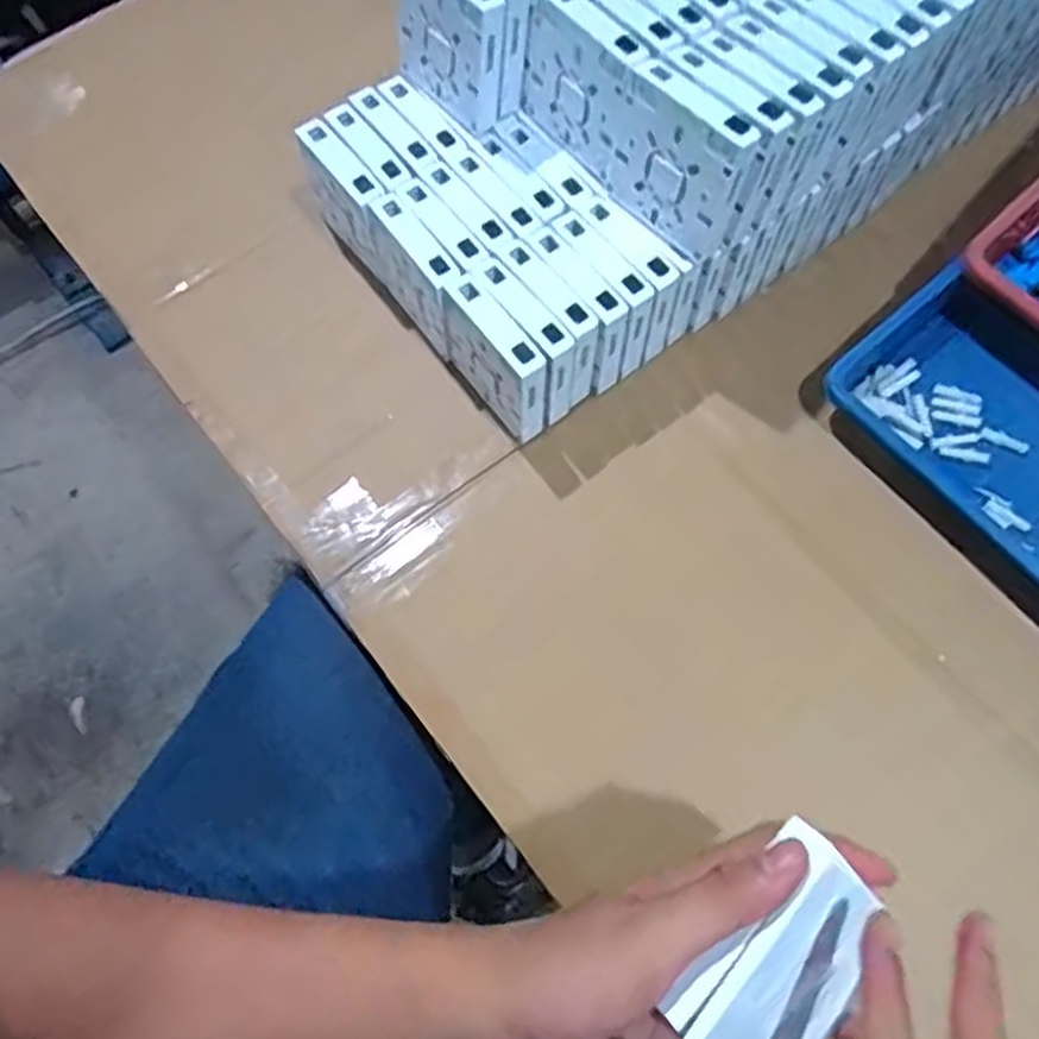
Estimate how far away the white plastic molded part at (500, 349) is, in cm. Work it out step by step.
Edges: (443, 292), (544, 414)
Real size ≈ 10.7 cm
Size in the image = sqrt((544 - 443)^2 + (414 - 292)^2) = 158 px
Focal length ≈ 830 px
Depth = focal length * real size / size in the image = 830 * 10.7 / 158 = 56.2 cm
